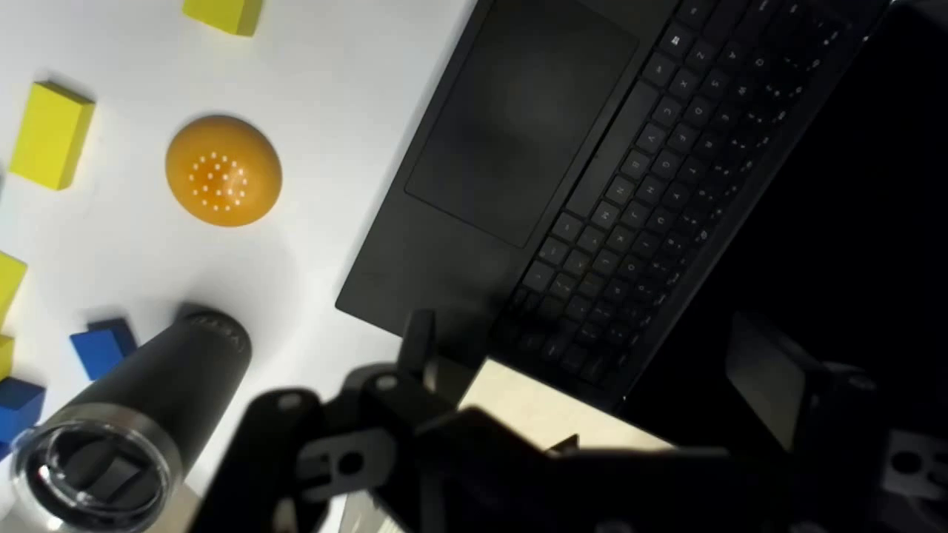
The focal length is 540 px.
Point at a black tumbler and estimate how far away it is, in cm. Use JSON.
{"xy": [171, 377], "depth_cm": 29.8}
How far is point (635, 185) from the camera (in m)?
0.357
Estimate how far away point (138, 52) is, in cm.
32.4
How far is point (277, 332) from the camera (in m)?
0.389
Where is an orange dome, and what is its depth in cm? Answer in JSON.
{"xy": [224, 170], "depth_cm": 33.5}
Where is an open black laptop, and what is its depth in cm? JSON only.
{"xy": [518, 149], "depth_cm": 34.8}
